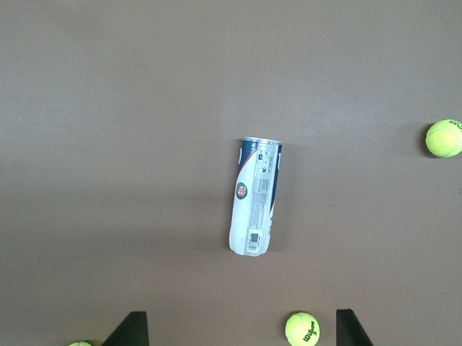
### Is the breadth of the nearby ball smaller than 10 centimeters?
a: No
b: Yes
b

### Say the depth of the can.
a: 90.2 centimeters
b: 55.6 centimeters
c: 34.2 centimeters
b

### Is the breadth of the can smaller than 10 centimeters?
a: Yes
b: No
a

### What distance is the nearby ball from the camera at?
a: 122.2 centimeters
b: 61.0 centimeters
b

### Kindly provide the distance between the can at (257, 196) and the nearby ball at (302, 330).
a: 27.5 centimeters
b: 4.0 centimeters
c: 7.6 centimeters
d: 14.4 centimeters
a

